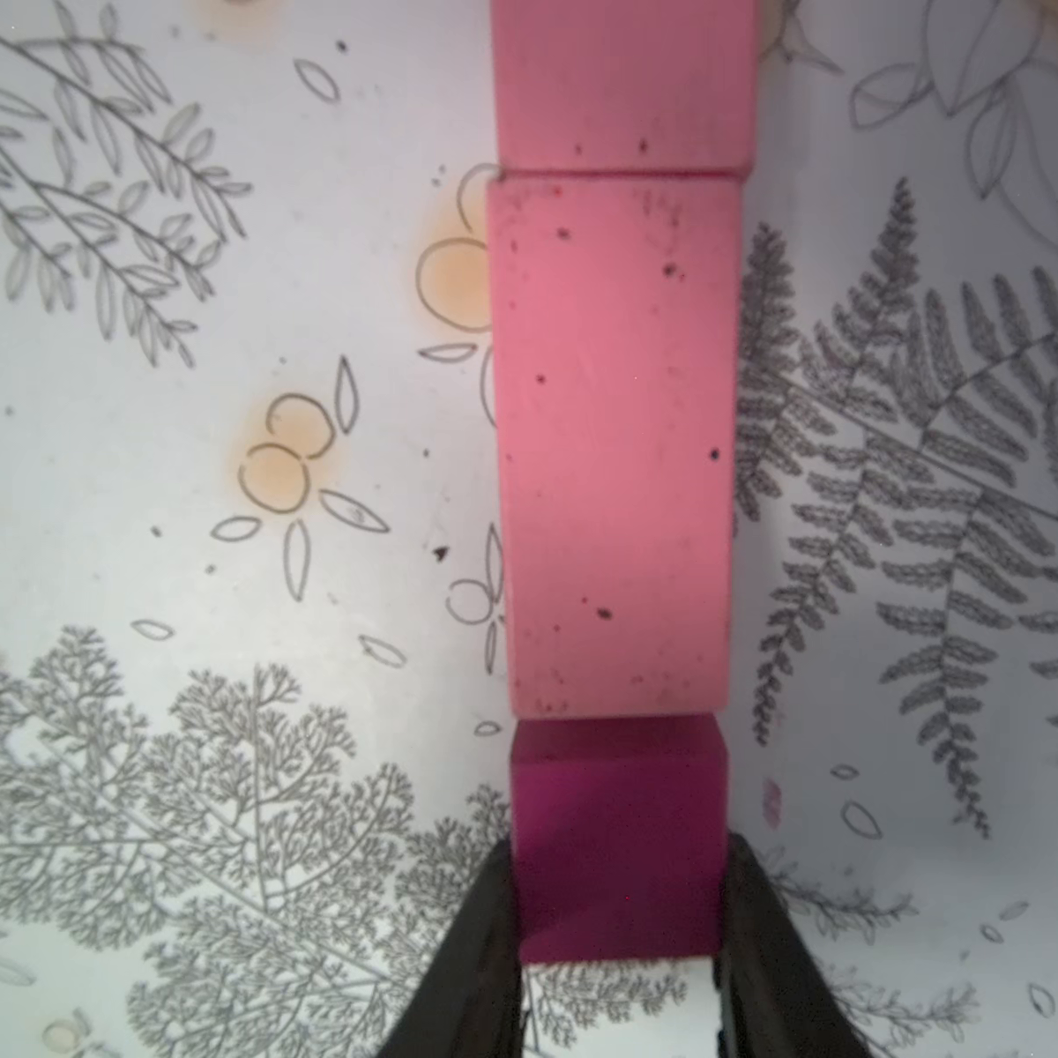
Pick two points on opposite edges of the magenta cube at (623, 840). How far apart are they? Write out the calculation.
Real size ≈ 2.9 cm
Opposite edges: (512, 844), (726, 837)
Size in the image = √((726 − 512)² + (844 − 837)²) = 214 px
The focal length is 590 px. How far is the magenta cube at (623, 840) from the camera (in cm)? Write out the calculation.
Distance from the camera = focal length × real size / size in the image = 590 × 2.9 / 214 = 8.0 cm
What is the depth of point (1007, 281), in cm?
8.5
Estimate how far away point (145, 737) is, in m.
0.092
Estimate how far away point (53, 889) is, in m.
0.096
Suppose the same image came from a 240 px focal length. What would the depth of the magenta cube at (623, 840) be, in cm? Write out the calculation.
Distance from the camera = focal length × real size / size in the image = 240 × 2.9 / 214 = 3.3 cm
